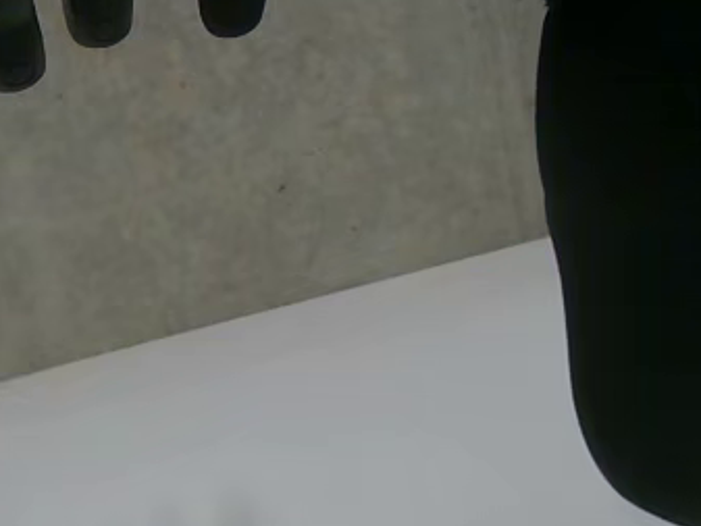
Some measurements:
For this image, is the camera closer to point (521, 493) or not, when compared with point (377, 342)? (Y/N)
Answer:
Y
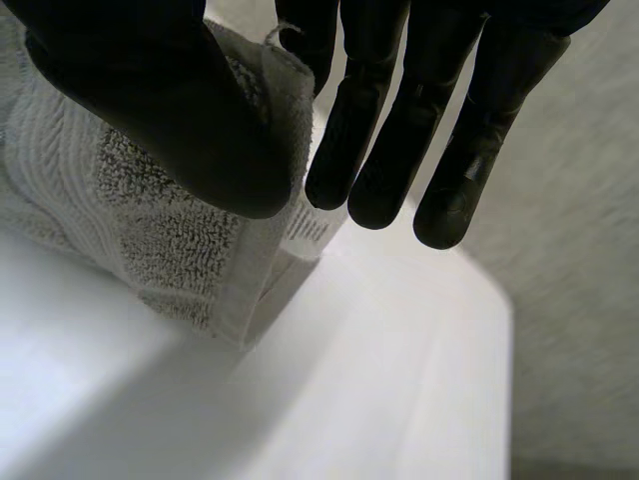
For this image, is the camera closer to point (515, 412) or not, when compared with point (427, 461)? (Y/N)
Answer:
N
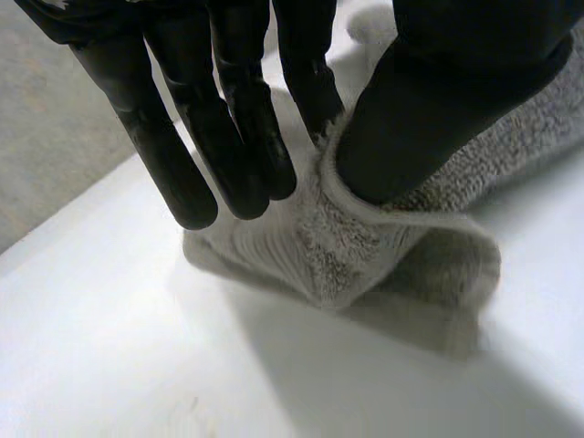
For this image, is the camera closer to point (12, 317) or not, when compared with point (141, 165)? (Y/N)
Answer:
Y
